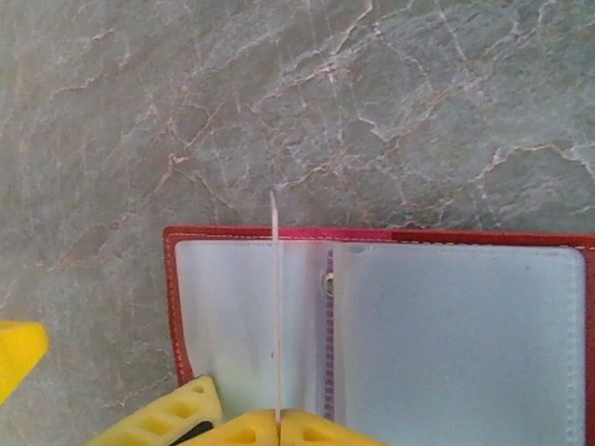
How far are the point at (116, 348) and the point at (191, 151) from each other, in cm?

11.1 cm

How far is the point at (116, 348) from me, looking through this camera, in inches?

9.5 in

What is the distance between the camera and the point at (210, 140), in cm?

19.0 cm

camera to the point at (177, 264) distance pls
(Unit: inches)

7.6 in

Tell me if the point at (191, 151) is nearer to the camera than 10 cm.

no

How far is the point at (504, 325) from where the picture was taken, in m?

0.109 m

